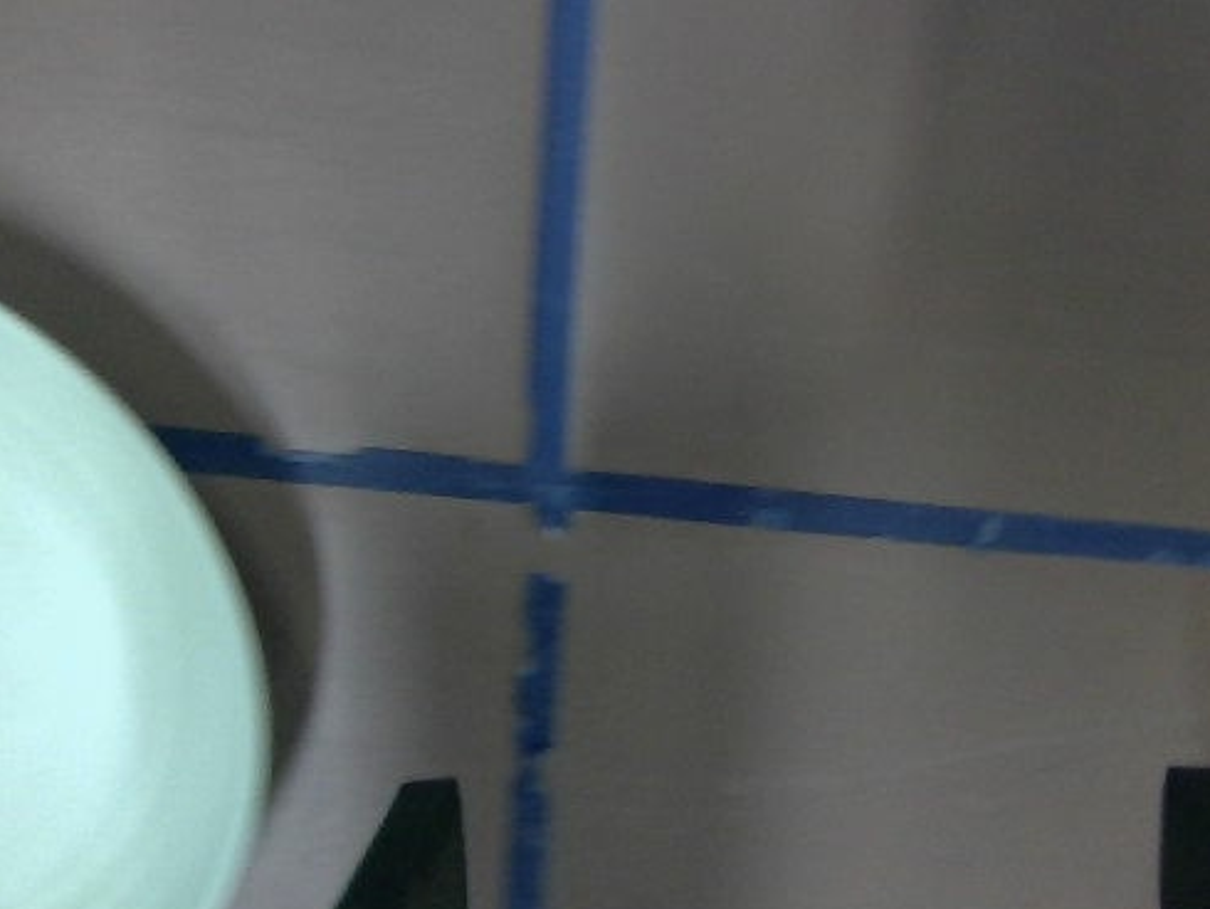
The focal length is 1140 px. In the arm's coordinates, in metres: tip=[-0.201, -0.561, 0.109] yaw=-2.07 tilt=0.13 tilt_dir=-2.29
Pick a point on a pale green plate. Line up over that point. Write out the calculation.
Pale green plate: at (92, 678)
Going straight down, the gripper lands at: (709, 570)
Offset right in the picture ≈ -0.140 m
Offset up in the picture ≈ -0.016 m
Picture right, in the arm's axes = (cos(yaw), sin(yaw)) = (cos(-2.07), sin(-2.07)) = (-0.479, -0.878)
Picture up, in the arm's axes = (-sin(yaw), cos(yaw)) = (0.878, -0.479)
Move = offset right × picture right + offset up × picture up = -0.140 × (-0.479, -0.878) + (-0.016) × (0.878, -0.479) = (0.053, 0.131) m
Goal = tip + move = (-0.201, -0.561) + (0.053, 0.131) = (-0.148, -0.430) m
Distance to move = √(0.053² + 0.131²) = 0.141 m
Lined up to begin with (within 0.02 m)? 0.141 ≥ 0.02, so no
